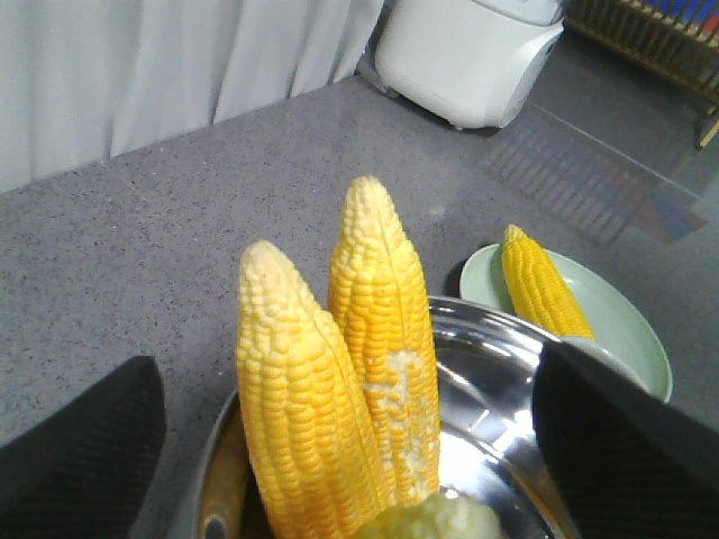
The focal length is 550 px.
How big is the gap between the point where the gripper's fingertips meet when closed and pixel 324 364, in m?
0.066

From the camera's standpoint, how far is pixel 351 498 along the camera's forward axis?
0.657 feet

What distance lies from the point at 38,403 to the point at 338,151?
16.32 inches

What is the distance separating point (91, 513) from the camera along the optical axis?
9.0 cm

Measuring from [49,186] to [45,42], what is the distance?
0.118 m

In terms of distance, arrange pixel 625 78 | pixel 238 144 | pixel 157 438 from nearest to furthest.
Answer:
pixel 157 438
pixel 238 144
pixel 625 78

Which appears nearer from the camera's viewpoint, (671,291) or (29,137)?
(29,137)

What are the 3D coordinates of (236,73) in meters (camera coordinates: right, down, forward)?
(-0.115, -0.183, 0.584)

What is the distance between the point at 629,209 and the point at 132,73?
2.120 feet

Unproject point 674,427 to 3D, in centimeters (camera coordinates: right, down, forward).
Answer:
(4.9, 2.7, 8.4)

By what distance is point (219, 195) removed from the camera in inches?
20.64

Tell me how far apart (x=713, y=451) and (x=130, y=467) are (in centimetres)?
9.6

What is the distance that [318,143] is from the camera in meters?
0.648

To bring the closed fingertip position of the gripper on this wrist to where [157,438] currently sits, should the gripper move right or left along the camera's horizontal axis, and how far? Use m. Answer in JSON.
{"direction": "left", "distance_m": 0.040}

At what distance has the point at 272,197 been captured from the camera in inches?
21.58

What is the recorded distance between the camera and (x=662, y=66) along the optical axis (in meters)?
1.207

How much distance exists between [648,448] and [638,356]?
0.497 metres

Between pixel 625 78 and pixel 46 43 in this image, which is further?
pixel 625 78

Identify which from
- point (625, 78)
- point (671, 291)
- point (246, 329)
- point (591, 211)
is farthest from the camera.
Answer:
point (625, 78)

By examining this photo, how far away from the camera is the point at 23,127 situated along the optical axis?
0.419 meters

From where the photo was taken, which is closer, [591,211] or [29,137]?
[29,137]

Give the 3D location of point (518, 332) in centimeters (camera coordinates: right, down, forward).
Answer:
(9.4, 4.7, 30.3)

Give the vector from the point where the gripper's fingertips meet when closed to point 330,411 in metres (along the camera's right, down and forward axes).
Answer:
(-0.005, 0.026, 0.068)

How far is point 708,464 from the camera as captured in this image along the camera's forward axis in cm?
7.3

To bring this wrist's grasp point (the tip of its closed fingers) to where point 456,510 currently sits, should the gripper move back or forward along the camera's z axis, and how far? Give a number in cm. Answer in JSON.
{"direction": "back", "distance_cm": 1.7}

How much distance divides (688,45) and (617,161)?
42.0cm

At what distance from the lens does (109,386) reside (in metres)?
0.097
